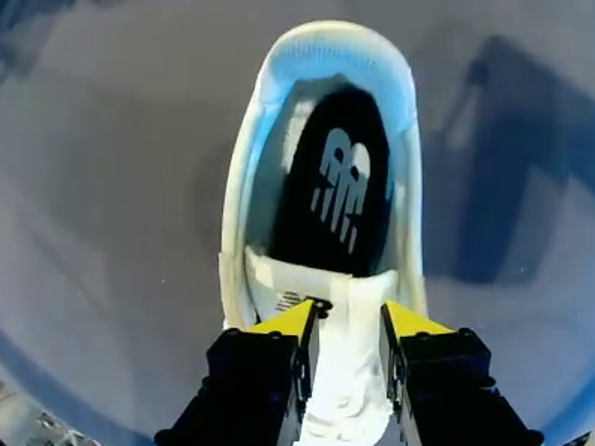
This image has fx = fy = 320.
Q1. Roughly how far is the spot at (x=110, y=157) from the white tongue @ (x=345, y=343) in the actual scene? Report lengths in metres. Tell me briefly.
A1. About 0.202 m, straight-line.

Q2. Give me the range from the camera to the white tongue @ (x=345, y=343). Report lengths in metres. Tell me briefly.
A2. That's 0.110 m.

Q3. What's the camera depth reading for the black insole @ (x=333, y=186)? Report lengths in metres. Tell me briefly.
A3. Somewhere near 0.154 m.

